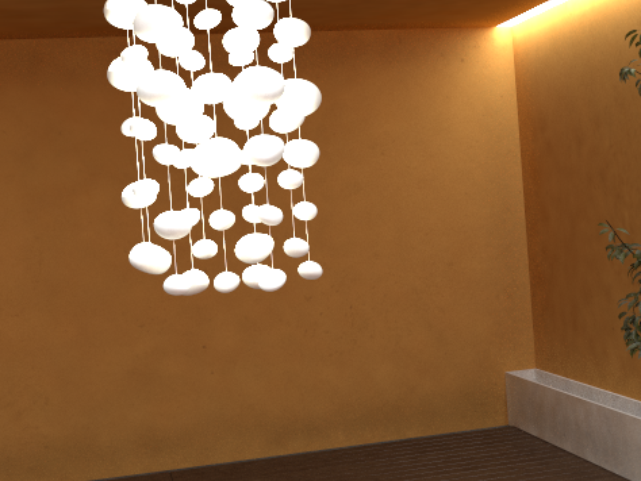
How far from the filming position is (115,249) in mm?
8410

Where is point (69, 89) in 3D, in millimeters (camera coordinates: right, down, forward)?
(-1678, -1021, 8342)

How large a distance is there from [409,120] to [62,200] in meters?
2.49

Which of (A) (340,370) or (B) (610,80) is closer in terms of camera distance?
(B) (610,80)

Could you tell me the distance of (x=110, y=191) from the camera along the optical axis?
27.6 ft

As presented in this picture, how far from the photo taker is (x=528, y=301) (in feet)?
29.5

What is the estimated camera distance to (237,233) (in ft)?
28.1

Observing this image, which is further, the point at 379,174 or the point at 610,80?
the point at 379,174

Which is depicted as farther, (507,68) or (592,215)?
(507,68)

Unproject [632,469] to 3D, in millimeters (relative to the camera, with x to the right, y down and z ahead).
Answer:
(1809, 1336, 6843)

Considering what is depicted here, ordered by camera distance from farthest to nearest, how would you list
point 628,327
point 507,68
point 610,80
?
1. point 507,68
2. point 610,80
3. point 628,327

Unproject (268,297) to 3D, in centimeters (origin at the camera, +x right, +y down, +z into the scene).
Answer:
(-36, 41, 861)

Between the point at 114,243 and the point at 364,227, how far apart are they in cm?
175

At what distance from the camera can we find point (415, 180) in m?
8.80

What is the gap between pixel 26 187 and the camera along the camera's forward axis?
830cm

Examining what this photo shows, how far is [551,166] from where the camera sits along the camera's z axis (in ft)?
27.4

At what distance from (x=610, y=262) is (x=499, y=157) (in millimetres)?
1693

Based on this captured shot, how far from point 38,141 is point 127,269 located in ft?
3.42

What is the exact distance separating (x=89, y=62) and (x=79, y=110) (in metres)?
0.33

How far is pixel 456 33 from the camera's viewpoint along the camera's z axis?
8848mm

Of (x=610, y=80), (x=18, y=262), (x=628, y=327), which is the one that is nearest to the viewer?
(x=628, y=327)

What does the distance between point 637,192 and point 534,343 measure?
2.23 meters

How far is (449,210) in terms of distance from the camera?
8851mm
